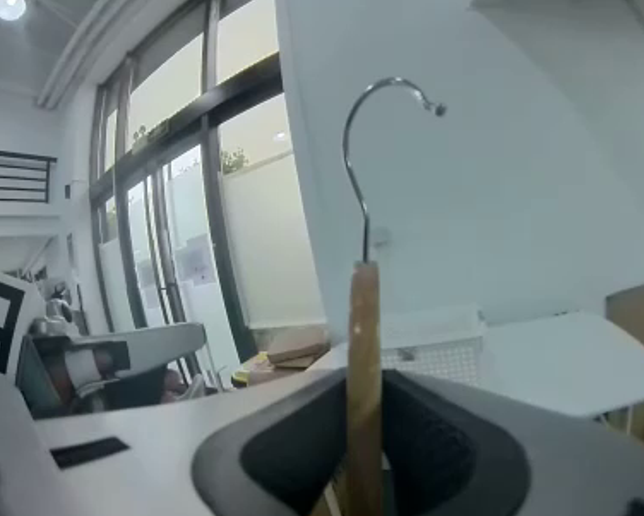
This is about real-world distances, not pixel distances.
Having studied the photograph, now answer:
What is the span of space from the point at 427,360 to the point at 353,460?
1.813 feet

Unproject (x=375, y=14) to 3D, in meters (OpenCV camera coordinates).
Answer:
(0.258, -1.446, 1.145)

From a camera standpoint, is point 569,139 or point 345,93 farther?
point 345,93

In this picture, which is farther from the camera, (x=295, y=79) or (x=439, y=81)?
(x=295, y=79)

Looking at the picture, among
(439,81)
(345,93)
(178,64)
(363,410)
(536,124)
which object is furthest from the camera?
(178,64)

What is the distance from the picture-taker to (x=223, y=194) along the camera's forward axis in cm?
213.5

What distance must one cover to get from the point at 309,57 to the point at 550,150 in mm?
1464

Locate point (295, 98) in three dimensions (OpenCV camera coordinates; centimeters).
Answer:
(-18.6, -94.4, 139.8)

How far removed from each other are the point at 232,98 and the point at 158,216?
4.506ft

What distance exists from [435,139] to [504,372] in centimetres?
104.9

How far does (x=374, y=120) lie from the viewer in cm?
121.6

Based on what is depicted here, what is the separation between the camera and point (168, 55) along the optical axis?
96.19 inches

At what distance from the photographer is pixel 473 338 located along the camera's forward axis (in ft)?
1.643

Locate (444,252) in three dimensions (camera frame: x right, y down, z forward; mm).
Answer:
(576, -20, 1128)

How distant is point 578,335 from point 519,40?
1465mm

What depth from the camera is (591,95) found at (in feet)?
2.329

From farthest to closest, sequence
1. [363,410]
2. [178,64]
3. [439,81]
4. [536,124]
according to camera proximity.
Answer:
[178,64] > [439,81] > [536,124] > [363,410]

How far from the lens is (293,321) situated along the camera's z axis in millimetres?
1920

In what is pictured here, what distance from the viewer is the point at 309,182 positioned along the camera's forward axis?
1.392 m

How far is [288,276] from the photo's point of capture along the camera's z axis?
190.0cm

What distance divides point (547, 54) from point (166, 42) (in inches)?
154.53

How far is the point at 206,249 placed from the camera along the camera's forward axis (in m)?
2.203

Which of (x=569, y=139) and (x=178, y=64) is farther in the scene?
(x=178, y=64)
